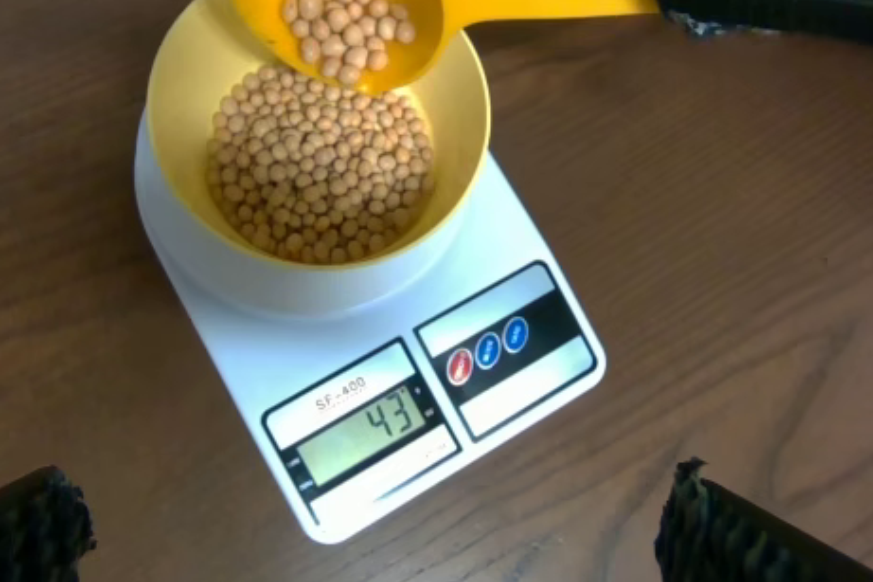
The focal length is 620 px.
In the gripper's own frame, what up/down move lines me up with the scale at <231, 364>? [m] down by 0.063 meters
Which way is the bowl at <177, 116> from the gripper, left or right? left
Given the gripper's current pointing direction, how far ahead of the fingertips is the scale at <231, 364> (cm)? 14.2 centimeters
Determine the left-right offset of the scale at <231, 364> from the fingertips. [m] left by 0.059 meters
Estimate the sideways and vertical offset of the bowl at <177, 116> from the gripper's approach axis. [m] left by 0.072 meters; up by 0.033 meters
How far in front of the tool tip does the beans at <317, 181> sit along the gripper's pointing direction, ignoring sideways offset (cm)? 16.7 centimeters
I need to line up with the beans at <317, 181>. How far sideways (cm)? left by 2.3 centimeters
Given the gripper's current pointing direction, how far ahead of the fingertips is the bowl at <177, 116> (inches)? 6.1 inches
